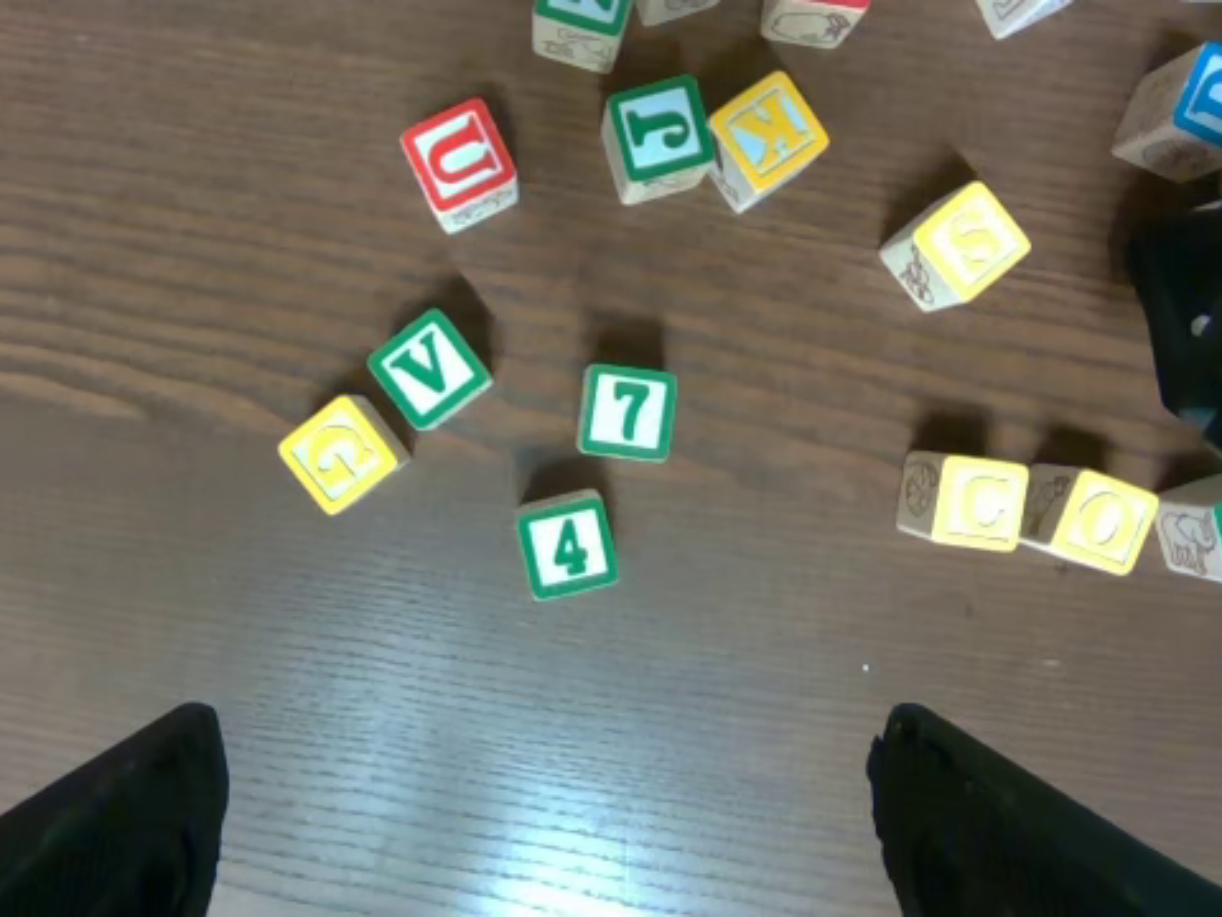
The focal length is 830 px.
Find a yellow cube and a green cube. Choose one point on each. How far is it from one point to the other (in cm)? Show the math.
Yellow cube: at (342, 454), depth ≈ 27.7 cm
Green cube: at (630, 396), depth ≈ 27.5 cm
Offset in the image plane ≈ 9.8 cm
Depth offset = 27.7 - 27.5 = 0.2 cm
Total distance = sqrt(offset in the image plane^2 + depth offset^2) = sqrt(9.8^2 + 0.2^2) = 9.8 cm
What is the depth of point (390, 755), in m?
0.313
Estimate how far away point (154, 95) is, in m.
0.300
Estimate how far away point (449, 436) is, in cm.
30.7
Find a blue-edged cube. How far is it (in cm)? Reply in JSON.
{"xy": [1202, 110], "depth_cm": 27.2}
